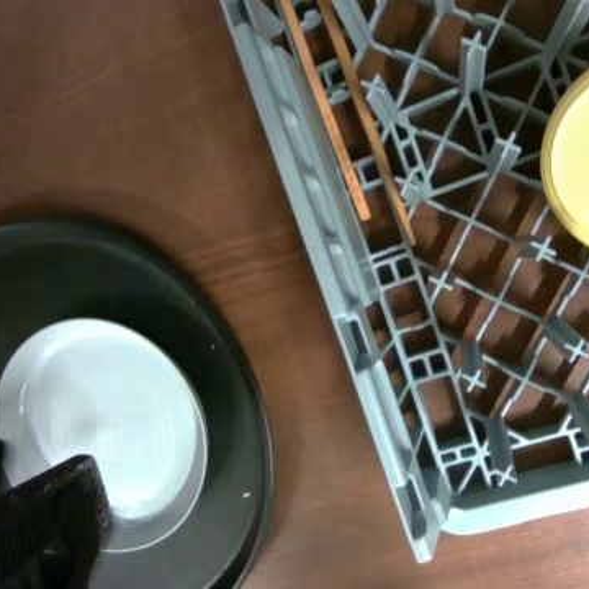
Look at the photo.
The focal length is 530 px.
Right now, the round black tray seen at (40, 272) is 16.4 in from the gripper tips.
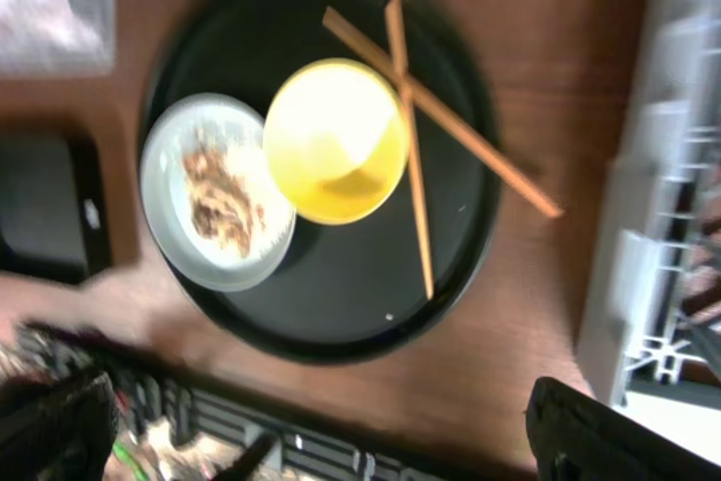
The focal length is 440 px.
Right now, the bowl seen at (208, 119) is 14.8 in from the gripper tips.
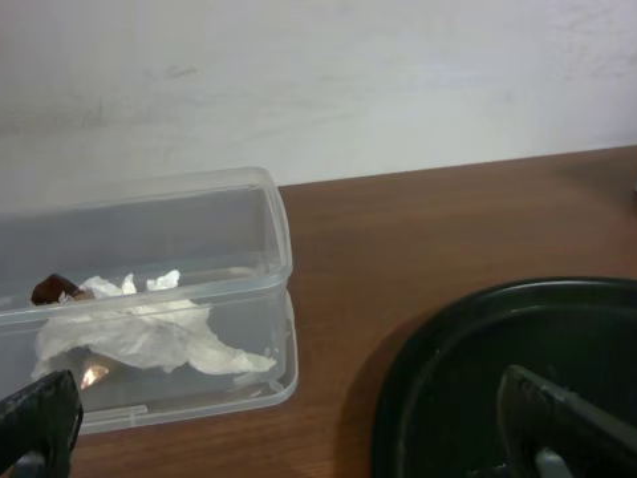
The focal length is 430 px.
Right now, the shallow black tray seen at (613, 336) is 13.5 in from the gripper tips.
